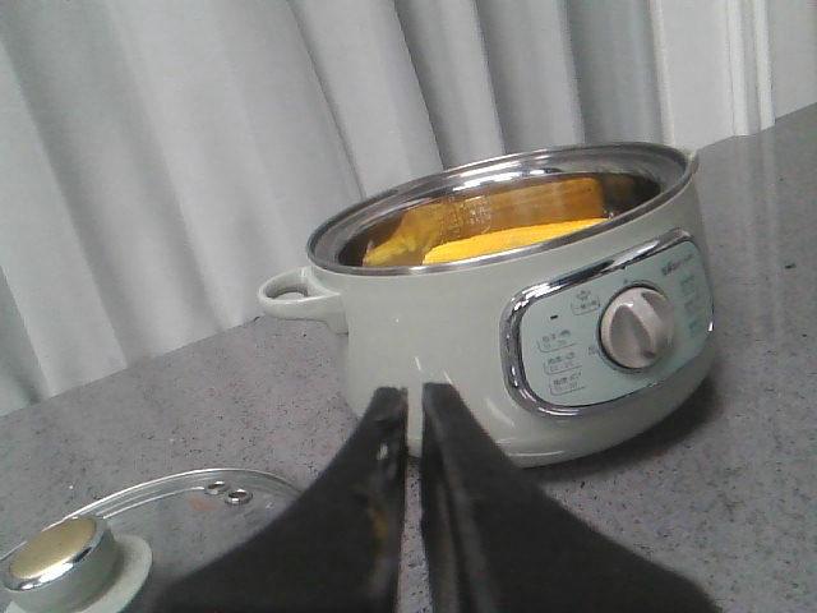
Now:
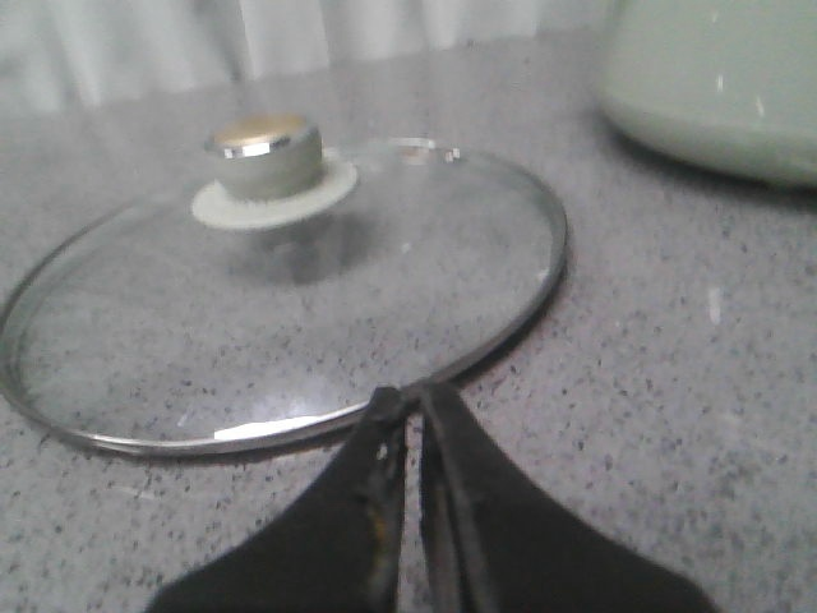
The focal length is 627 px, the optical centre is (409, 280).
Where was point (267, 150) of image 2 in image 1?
[63, 573]
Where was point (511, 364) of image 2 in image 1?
out of view
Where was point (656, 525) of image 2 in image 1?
out of view
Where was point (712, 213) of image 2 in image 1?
hidden
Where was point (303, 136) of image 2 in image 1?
[95, 545]
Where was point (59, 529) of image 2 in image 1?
out of view
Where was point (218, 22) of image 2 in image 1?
[7, 354]
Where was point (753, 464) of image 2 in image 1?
out of view
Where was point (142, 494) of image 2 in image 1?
out of view
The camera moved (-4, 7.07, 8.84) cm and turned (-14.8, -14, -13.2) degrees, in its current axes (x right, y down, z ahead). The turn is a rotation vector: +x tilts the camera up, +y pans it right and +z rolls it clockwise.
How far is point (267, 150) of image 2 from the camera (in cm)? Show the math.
In image 1: (63, 573)
Lens distortion: small
With the camera's turn undone = (63, 573) rotated by (14.8, 14, 13.2) degrees = (226, 320)
Shift in y = 320 - 150 = 170 px
Pixels from centre = 320 - 280 = 40 px
Depth = (focal length * move down - pixels from centre * move ahead) / shift = (627 * 7.07 - 40 * 8.84) / 170 = (4432.89 - 353.6) / 170 = 4079.29 / 170 = 24.0 cm
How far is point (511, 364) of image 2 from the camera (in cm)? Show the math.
In image 1: out of view, so can't triangulate
Depth by eye ~ 21.0 cm
